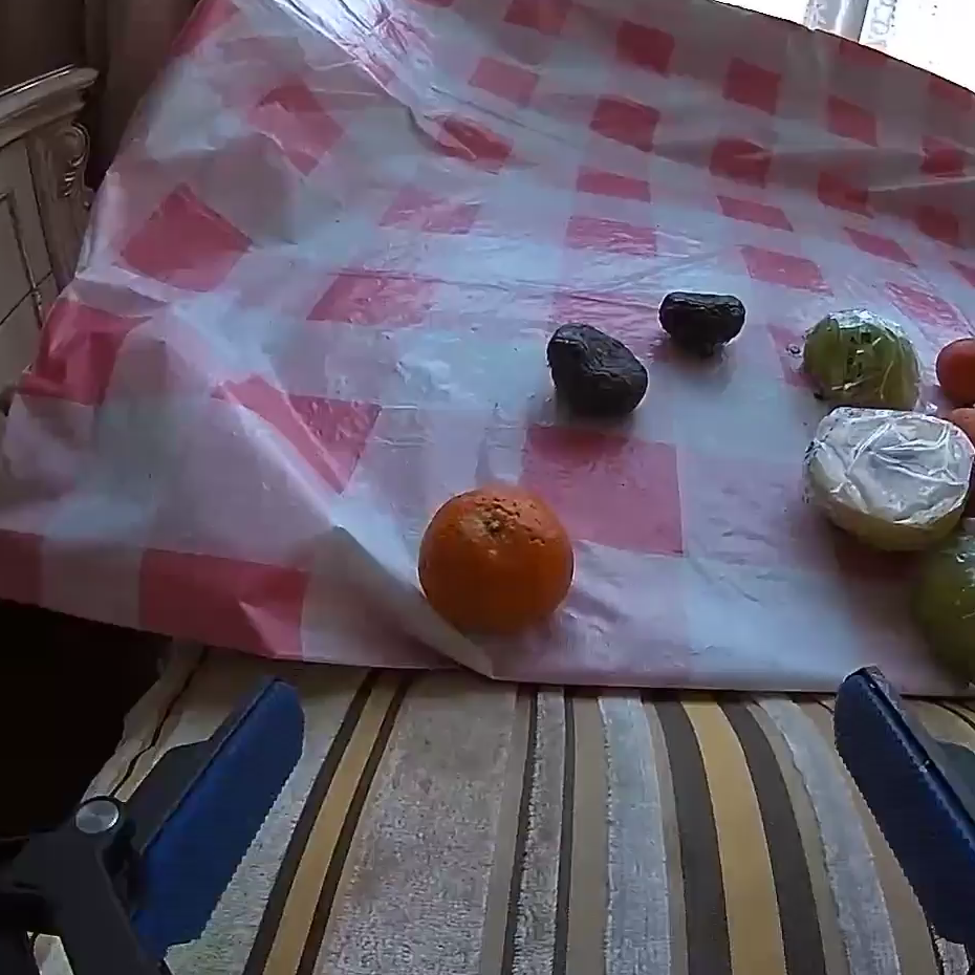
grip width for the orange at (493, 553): 41 mm
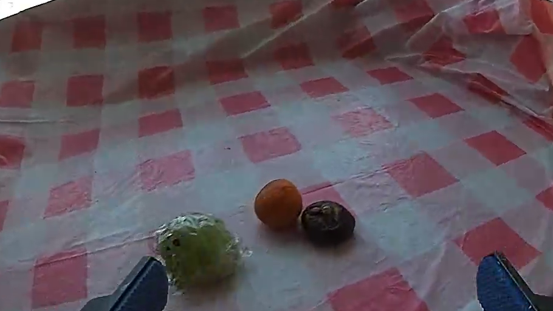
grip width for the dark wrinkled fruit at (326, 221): 41 mm
